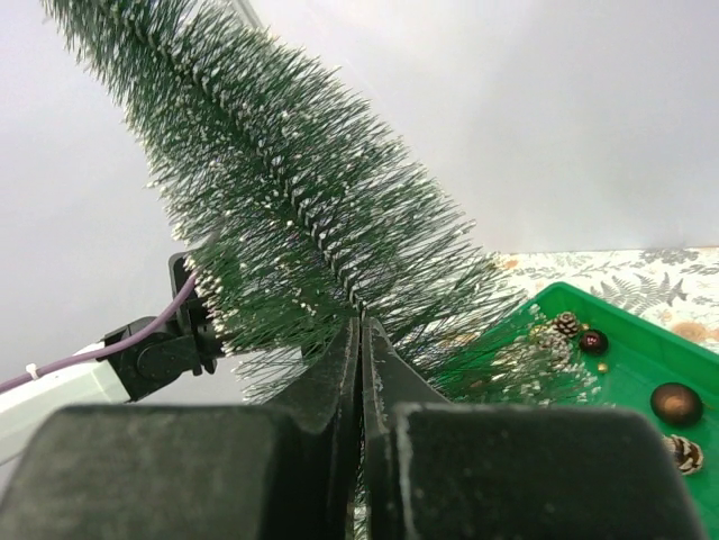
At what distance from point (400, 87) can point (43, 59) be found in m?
0.572

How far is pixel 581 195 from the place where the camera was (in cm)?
72.6

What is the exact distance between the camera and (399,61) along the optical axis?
2.458 feet

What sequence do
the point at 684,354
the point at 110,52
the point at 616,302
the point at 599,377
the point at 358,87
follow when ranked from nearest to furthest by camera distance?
the point at 110,52 < the point at 684,354 < the point at 599,377 < the point at 616,302 < the point at 358,87

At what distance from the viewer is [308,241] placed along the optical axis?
15.6cm

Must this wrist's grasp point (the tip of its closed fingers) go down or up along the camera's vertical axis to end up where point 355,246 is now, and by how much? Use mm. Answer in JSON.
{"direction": "up", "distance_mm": 29}

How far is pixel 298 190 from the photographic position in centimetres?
15.4

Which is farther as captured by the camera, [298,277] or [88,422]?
[298,277]

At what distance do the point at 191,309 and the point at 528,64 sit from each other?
56.6 centimetres

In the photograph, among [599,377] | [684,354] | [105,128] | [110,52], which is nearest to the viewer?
[110,52]

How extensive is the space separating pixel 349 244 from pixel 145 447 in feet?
0.414

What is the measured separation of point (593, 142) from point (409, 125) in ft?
1.067

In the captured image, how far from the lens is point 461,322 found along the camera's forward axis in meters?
0.155

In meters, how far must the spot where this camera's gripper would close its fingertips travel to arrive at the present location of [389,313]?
0.014

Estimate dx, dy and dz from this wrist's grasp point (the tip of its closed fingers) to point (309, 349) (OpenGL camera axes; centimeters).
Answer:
(-1.8, -0.7, -0.8)

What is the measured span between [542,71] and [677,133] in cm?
19.9

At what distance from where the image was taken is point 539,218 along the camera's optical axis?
80.7 centimetres

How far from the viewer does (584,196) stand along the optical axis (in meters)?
0.722

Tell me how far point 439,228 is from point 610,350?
21.85 inches

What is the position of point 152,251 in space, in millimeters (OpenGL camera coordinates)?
(-376, 41, -777)

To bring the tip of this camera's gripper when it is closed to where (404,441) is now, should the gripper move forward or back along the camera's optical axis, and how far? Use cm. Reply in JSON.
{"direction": "back", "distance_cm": 11.6}

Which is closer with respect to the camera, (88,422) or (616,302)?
(88,422)

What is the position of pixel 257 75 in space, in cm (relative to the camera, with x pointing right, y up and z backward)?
(-3.7, 6.9, -15.2)

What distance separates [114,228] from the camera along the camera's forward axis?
737 millimetres

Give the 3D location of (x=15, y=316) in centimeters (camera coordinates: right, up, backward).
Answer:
(-52.2, -6.3, -65.1)

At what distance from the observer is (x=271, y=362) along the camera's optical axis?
0.158 meters

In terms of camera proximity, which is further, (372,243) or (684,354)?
(684,354)
